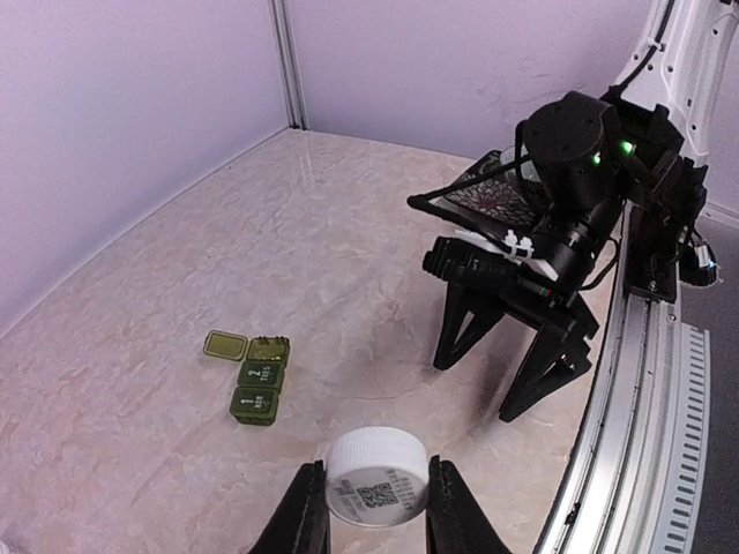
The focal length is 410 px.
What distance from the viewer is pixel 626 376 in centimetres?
33.2

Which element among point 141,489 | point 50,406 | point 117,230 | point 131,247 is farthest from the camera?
point 117,230

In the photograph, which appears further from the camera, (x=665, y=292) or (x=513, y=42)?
(x=513, y=42)

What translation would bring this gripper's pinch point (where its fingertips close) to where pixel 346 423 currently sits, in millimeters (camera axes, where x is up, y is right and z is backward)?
(-74, -22, -241)

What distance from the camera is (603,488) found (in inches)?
10.22

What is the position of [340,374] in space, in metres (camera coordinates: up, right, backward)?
(-0.091, -0.029, -0.375)

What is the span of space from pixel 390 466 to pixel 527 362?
213 mm

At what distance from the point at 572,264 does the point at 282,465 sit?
0.275m

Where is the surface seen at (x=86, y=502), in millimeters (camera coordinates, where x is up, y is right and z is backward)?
(-209, -265, -274)

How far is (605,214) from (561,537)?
249 millimetres

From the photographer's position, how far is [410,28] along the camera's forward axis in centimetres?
66.1

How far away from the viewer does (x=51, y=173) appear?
0.491 m

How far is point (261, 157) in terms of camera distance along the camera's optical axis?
0.767 metres

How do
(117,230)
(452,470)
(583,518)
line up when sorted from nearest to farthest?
1. (452,470)
2. (583,518)
3. (117,230)

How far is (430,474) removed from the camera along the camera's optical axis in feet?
0.275

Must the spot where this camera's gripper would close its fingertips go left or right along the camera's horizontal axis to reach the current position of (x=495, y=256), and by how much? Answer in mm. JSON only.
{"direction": "right", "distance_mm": 75}

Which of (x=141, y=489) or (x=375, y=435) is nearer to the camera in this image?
(x=375, y=435)

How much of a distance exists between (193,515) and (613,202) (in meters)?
0.422

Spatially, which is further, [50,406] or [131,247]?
[131,247]

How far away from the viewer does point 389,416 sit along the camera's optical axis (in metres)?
0.338

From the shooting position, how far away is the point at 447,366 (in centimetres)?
32.3

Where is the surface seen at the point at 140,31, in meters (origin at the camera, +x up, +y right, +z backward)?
(0.419, -0.392, -0.530)

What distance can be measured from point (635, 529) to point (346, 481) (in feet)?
0.964

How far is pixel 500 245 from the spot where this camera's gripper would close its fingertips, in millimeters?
175

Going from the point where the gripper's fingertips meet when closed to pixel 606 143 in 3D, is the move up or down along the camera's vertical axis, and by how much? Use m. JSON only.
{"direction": "up", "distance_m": 0.146}

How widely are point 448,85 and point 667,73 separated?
491 millimetres

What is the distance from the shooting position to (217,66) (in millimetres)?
696
